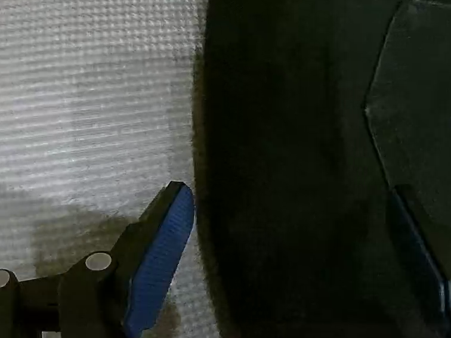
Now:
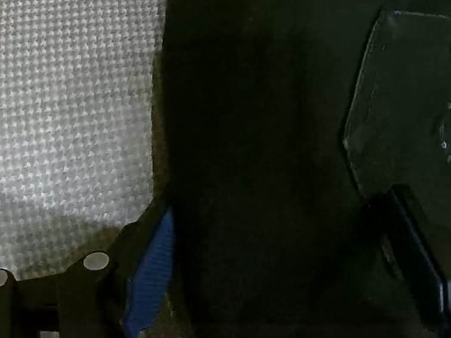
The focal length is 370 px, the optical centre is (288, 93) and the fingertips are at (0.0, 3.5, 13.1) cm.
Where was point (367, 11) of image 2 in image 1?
[392, 0]
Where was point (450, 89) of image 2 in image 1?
out of view
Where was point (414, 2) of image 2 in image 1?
out of view
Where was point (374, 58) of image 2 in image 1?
[394, 45]
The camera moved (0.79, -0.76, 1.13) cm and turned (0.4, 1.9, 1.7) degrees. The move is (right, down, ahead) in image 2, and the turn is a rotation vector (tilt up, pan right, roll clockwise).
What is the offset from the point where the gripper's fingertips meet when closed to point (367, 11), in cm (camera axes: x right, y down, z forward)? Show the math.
In image 1: (392, 0)
Lens distortion: too large to triangulate
Depth by eye ≈ 14.3 cm
Right of the camera ≈ 3.2 cm
Down from the camera ≈ -3.3 cm
From the fingertips = (right, down, depth) − fingertips = (3.2, -3.3, 14.3) − (0.0, 3.5, 13.1) = (3.2, -6.8, 1.2) cm
Between the fingers? no
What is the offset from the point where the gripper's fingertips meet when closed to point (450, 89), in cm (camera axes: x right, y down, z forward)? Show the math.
In image 1: out of view, so can't triangulate
Depth by eye ≈ 15.7 cm
Right of the camera ≈ 7.4 cm
Down from the camera ≈ -0.2 cm
From the fingertips = (right, down, depth) − fingertips = (7.4, -0.2, 15.7) − (0.0, 3.5, 13.1) = (7.4, -3.7, 2.6) cm
Between the fingers? no
